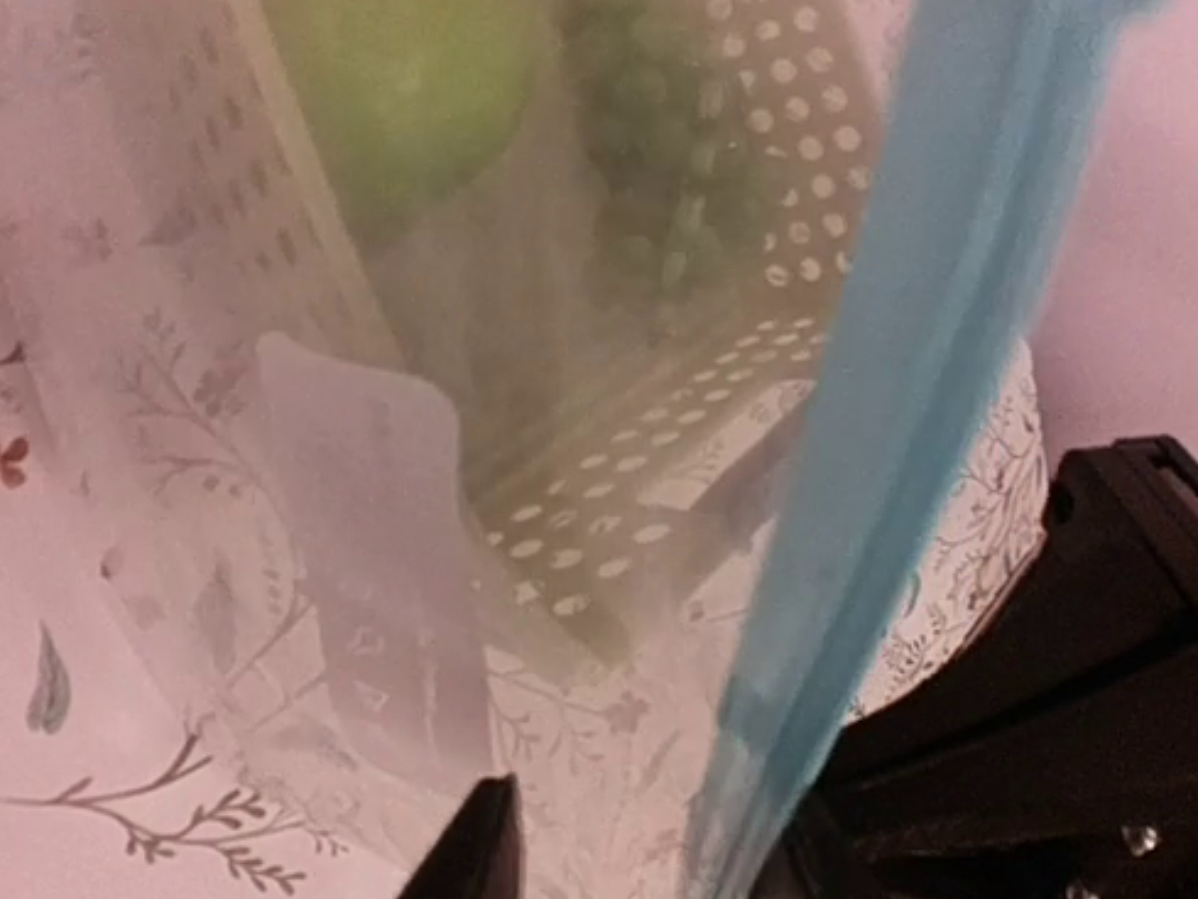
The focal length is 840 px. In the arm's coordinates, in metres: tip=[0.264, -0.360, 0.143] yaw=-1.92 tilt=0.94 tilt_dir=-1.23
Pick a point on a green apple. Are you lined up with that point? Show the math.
Green apple: pixel (405, 20)
Where the gripper would land, going straight down: (241, 631)
Error right in the image: about 0.037 m
Error up in the image: about 0.174 m
Image right, in the arm's axes = (cos(yaw), sin(yaw)) = (cos(-1.92), sin(-1.92)) = (-0.342, -0.940)
Image up, in the arm's axes = (-sin(yaw), cos(yaw)) = (0.940, -0.342)
Move = error right * image right + error up * image up = 0.037 * (-0.342, -0.940) + 0.174 * (0.940, -0.342) = (0.151, -0.094) m
New position = tip + move = (0.264, -0.360) + (0.151, -0.094) = (0.415, -0.454) m
Distance to move = sqrt(0.151^2 + (-0.094)^2) = 0.178 m
Lined up (within 0.02 m)? 0.178 >= 0.02, so no
